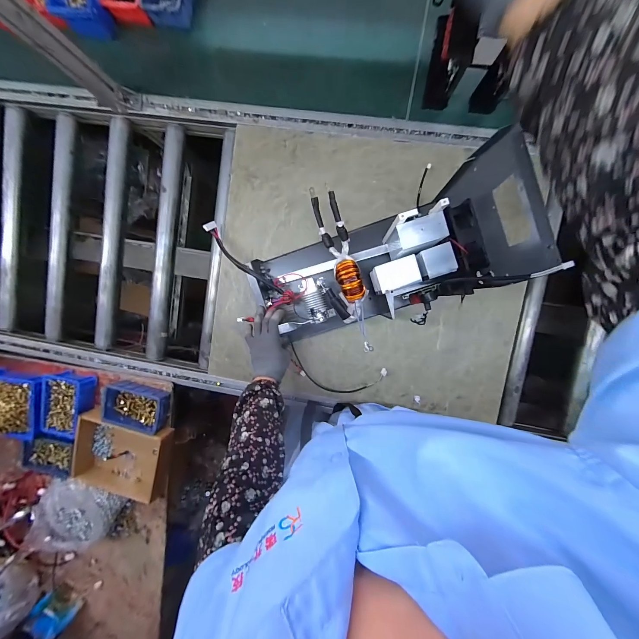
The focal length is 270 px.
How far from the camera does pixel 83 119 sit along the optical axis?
72.2 centimetres

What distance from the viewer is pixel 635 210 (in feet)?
0.701

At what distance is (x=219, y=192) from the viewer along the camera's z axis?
2.202 ft

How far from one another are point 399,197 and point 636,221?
44.2 cm

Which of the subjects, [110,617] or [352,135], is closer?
[352,135]

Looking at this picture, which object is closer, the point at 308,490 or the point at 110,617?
the point at 308,490

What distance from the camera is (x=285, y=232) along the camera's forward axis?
0.651 m

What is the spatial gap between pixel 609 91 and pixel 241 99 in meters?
0.735

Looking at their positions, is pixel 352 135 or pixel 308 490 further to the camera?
pixel 352 135

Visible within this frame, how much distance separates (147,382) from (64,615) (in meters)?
0.669

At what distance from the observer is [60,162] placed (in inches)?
28.32

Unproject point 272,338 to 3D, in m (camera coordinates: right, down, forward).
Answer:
(-0.095, 0.038, 0.556)

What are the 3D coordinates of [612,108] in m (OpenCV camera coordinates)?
(0.209, -0.151, 0.196)

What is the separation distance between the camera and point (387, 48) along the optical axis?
60.2cm

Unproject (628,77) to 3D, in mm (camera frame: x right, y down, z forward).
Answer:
(211, -165, 188)

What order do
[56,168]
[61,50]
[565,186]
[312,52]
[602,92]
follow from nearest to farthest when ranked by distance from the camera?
1. [602,92]
2. [565,186]
3. [61,50]
4. [312,52]
5. [56,168]

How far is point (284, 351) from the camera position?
0.575 metres

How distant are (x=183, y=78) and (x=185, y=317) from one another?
699 millimetres

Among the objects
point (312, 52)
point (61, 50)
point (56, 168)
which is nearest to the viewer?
point (61, 50)

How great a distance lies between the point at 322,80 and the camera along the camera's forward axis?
660 millimetres

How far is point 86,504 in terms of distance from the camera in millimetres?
686

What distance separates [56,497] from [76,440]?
15.1 cm

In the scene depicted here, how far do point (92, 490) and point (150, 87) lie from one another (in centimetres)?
98.8
